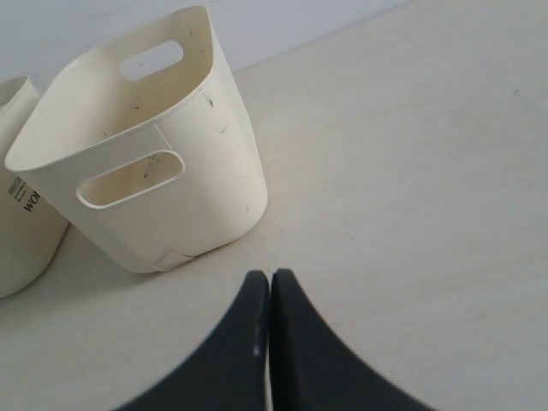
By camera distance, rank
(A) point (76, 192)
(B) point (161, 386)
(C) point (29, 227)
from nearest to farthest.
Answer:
1. (B) point (161, 386)
2. (A) point (76, 192)
3. (C) point (29, 227)

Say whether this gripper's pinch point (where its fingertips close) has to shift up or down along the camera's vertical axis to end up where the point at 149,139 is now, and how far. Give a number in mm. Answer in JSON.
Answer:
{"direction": "up", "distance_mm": 62}

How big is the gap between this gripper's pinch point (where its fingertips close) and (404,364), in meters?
0.157

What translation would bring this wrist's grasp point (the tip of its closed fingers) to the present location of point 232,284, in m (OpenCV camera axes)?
(-0.031, 0.046, 0.213)

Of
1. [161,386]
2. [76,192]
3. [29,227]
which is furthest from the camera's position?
[29,227]

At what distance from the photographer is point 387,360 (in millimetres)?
246

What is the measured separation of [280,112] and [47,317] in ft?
1.058

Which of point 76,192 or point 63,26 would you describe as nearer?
point 76,192

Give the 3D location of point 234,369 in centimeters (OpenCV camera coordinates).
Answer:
(-0.6, 3.0, 7.0)

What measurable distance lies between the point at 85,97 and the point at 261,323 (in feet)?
1.462

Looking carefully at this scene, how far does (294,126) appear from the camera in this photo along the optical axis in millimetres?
473

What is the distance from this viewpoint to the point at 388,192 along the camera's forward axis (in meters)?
0.344

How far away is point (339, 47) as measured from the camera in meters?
0.576

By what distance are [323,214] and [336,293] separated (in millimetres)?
80

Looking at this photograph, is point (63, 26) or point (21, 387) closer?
point (21, 387)

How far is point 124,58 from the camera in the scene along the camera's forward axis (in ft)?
1.587

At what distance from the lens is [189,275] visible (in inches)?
14.13

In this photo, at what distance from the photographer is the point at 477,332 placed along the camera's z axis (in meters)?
0.238

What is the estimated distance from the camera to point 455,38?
476 mm

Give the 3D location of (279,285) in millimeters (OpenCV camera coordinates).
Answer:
(2, 24, 104)

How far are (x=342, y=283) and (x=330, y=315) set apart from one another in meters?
0.025

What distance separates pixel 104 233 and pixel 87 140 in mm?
139

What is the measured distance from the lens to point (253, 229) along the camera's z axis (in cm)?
37.2

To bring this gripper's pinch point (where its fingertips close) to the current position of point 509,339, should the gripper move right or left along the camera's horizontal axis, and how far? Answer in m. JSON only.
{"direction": "right", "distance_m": 0.128}

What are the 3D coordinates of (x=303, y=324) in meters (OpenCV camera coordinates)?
(0.006, 0.028, 0.086)

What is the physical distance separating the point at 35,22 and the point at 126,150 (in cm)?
43.5

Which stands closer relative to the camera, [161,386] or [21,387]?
[161,386]
